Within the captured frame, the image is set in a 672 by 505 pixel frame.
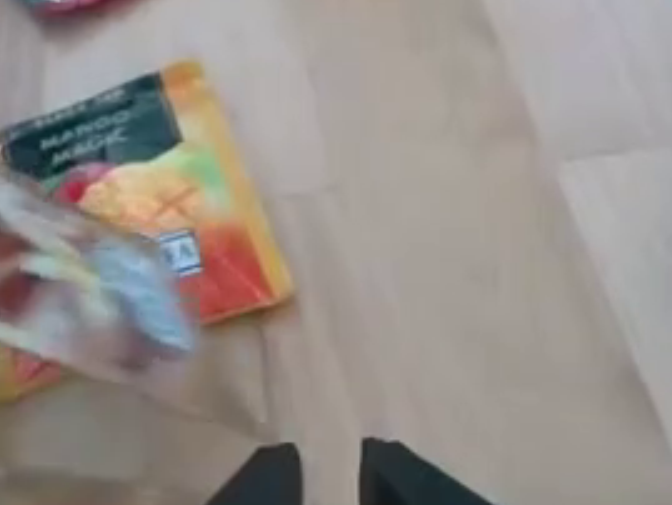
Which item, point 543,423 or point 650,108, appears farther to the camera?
point 650,108

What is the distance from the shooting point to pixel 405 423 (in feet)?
0.476

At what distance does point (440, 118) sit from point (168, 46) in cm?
7.5

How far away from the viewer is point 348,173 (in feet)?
0.596

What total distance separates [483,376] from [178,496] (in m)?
0.059

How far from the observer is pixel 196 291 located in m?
0.161

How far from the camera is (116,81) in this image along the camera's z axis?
207 millimetres

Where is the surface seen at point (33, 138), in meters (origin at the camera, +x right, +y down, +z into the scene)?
(-0.074, -0.028, 0.194)

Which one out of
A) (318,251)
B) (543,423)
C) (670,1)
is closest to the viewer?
(543,423)

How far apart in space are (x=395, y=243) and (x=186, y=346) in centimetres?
4.9

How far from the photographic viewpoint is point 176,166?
18.2 centimetres

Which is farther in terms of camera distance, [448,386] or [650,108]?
[650,108]

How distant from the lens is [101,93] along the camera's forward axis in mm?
205

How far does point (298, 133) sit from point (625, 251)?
75 mm

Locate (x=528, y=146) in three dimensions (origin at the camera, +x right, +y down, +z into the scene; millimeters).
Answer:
(41, -22, 182)

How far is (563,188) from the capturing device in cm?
17.4

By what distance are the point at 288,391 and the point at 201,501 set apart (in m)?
0.026

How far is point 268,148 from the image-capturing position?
0.615 ft

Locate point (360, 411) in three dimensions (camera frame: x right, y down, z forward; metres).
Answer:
(0.004, 0.029, 0.147)

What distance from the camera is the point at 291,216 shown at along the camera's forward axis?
0.575ft

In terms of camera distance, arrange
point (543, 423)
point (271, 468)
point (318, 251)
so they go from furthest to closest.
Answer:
point (318, 251)
point (543, 423)
point (271, 468)

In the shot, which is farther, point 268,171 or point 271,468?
point 268,171
